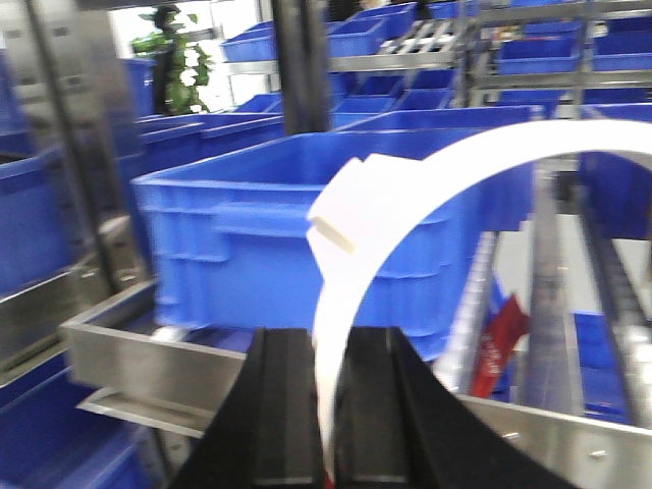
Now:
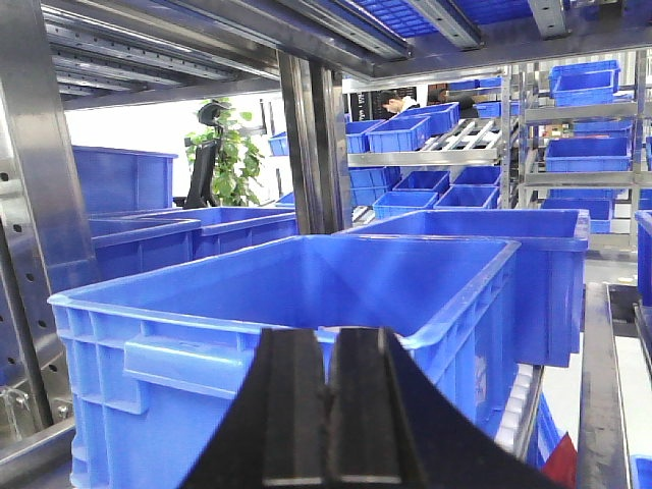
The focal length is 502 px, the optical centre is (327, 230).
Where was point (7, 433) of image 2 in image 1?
[74, 304]
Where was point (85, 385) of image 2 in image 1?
[172, 246]
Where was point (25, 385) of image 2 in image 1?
[91, 262]
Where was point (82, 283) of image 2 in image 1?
[136, 174]
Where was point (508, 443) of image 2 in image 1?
[477, 284]
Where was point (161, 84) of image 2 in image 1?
out of view
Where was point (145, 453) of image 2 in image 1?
[226, 291]
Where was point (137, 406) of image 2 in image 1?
[221, 257]
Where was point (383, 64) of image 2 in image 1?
out of view
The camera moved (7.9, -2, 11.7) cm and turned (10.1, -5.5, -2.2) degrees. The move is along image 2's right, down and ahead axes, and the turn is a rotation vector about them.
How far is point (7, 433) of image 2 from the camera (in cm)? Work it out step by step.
Same point in image 1: (74, 304)
Lens distortion: small
Corrected for the turn = (74, 304) rotated by (-10.1, 5.5, 2.2) degrees = (119, 383)
Parallax in x = 119 - 7 = 112 px
Pixels from centre = 119 - 327 = -208 px
Depth = (focal length * move right - pixels from centre * move ahead) / parallax = (502 * 7.9 - (-208) * 11.7) / 112 = (3965.8 - (-2433.6)) / 112 = 6399.4 / 112 = 57.1 cm
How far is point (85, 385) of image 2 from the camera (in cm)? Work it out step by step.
Same point in image 1: (172, 246)
Lens distortion: small
Corrected for the turn = (172, 246) rotated by (-10.1, 5.5, 2.2) degrees = (219, 329)
Parallax in x = 219 - 85 = 134 px
Pixels from centre = 219 - 327 = -108 px
Depth = (focal length * move right - pixels from centre * move ahead) / parallax = (502 * 7.9 - (-108) * 11.7) / 134 = (3965.8 - (-1263.6)) / 134 = 5229.4 / 134 = 39.0 cm
